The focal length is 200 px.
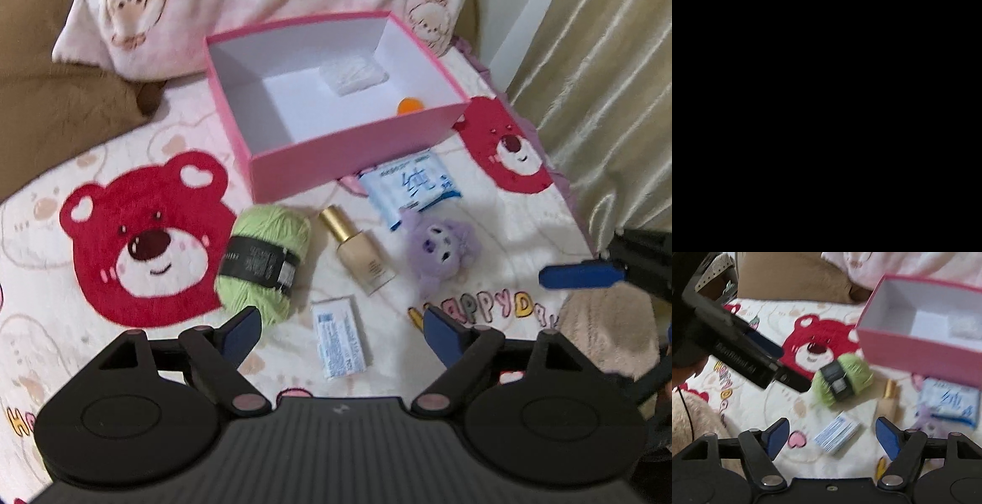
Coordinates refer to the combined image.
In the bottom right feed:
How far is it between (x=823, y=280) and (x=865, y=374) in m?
0.36

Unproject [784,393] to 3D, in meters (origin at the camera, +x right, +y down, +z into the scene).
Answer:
(-0.098, 0.036, 0.462)

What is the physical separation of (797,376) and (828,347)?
31.5cm

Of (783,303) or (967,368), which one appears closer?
(967,368)

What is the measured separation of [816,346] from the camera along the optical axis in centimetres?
52.3

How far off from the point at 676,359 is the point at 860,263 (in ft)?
1.64

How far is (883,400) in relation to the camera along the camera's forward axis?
0.36 metres

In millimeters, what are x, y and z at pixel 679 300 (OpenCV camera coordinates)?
(-112, -58, 116)

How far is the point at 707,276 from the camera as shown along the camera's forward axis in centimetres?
117.0

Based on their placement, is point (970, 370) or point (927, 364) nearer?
point (970, 370)

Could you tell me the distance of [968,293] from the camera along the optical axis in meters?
0.35

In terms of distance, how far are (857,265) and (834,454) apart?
0.47 metres

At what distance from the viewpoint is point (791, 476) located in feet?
1.11

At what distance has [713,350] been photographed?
5.36 inches

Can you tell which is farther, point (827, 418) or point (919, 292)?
point (919, 292)

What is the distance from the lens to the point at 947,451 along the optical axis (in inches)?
2.68

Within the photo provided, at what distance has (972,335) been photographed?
379 mm
